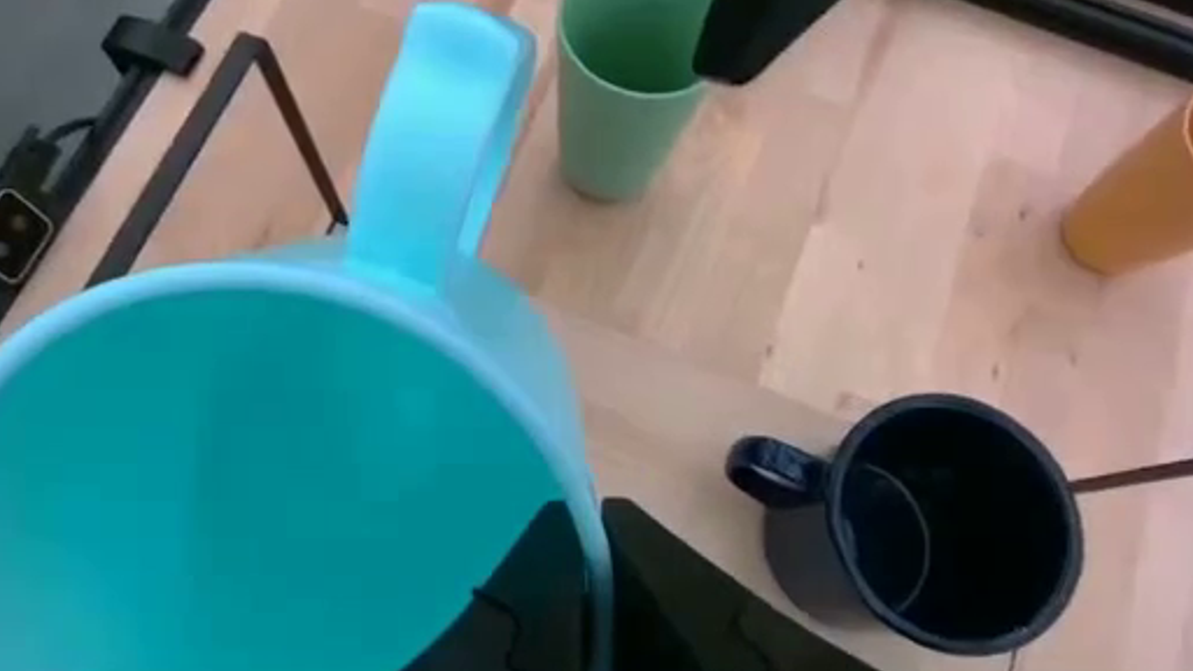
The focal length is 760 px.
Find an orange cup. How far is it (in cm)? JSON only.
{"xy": [1170, 201], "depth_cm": 40.0}
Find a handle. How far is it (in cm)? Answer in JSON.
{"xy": [441, 143], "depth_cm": 8.7}
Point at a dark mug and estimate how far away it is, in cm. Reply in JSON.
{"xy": [921, 527], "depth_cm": 37.8}
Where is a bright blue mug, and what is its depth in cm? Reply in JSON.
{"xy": [259, 448], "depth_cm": 13.6}
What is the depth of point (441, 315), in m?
0.084
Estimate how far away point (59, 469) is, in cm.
10.5
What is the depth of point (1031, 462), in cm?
30.3
